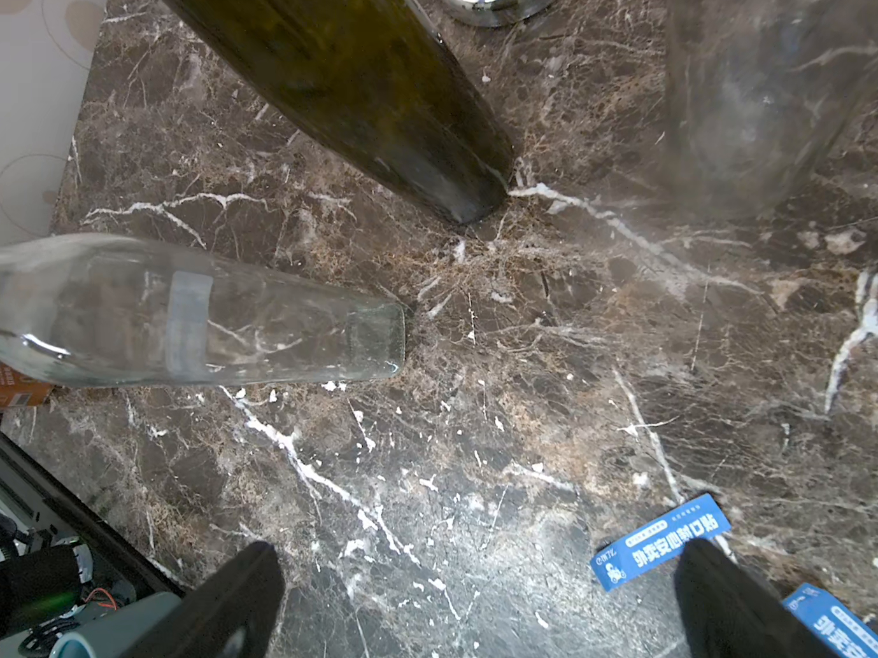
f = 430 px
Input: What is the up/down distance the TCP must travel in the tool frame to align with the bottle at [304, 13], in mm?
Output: 110 mm up.
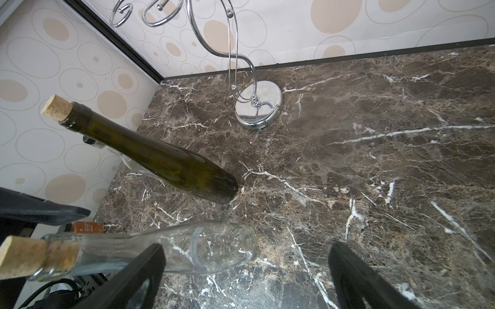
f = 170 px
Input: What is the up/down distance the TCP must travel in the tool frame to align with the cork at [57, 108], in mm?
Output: 49 mm up.
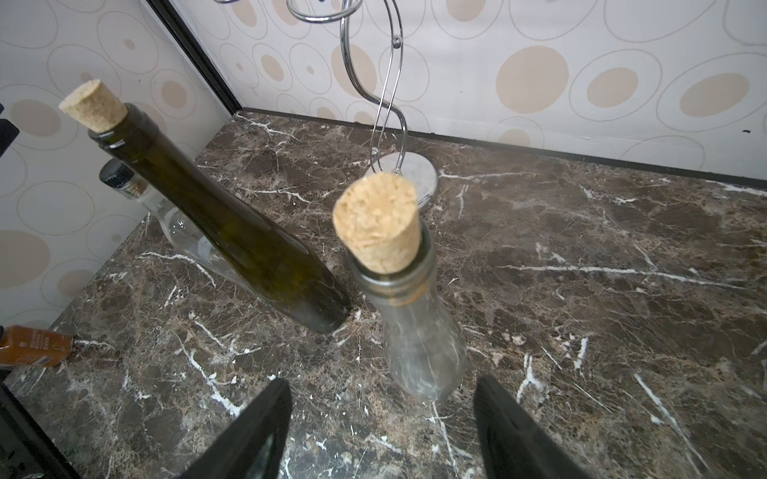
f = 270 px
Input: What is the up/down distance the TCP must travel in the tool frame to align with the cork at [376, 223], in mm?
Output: 62 mm up.
